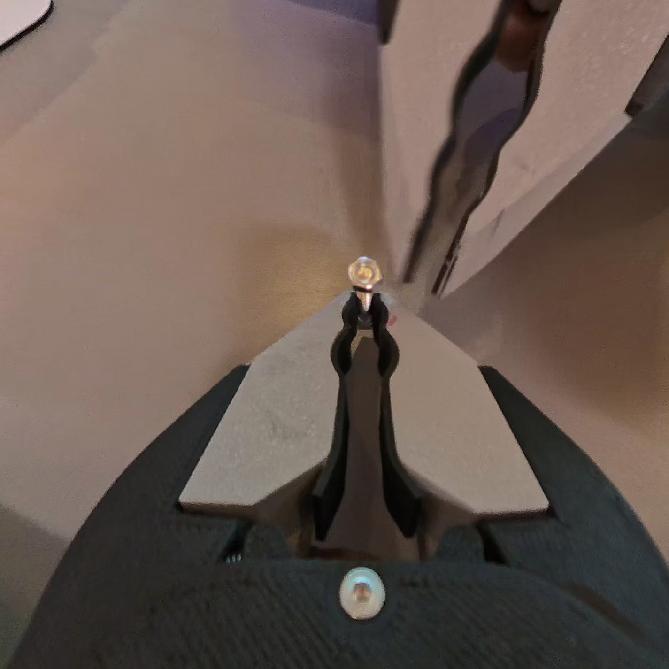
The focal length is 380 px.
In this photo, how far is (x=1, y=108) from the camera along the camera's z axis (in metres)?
0.250

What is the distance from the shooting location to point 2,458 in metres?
0.169

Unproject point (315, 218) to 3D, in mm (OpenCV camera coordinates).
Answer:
(-9, -61, 197)

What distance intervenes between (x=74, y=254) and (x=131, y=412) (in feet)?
0.305

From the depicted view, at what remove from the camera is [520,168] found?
9.3 cm

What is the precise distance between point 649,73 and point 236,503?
0.410 ft

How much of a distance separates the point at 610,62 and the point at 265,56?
0.229 m

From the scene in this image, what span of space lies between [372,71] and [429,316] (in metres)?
0.169

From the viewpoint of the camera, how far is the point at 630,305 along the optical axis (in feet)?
0.529

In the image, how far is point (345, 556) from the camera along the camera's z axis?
0.140 m

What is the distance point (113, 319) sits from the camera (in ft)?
0.616

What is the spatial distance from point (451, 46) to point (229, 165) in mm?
153

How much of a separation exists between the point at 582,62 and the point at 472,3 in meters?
0.030

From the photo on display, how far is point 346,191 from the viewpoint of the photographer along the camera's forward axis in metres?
0.201

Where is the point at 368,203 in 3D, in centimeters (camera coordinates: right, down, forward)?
(1.9, -6.9, 19.7)

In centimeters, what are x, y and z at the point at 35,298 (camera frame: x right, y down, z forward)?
(-14.3, -1.8, 19.6)

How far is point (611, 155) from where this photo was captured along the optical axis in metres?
0.191

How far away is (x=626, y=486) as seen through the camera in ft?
0.448
